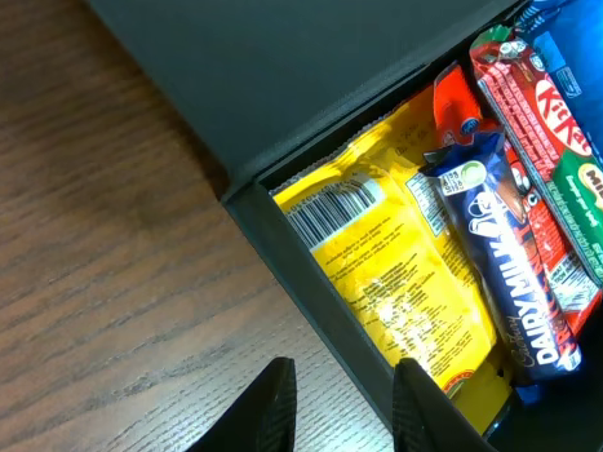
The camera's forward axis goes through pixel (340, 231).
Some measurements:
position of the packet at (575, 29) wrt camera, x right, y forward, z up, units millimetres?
(101, 179, 87)
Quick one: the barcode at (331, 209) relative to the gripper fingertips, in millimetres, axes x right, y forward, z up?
(-3, 81, 42)
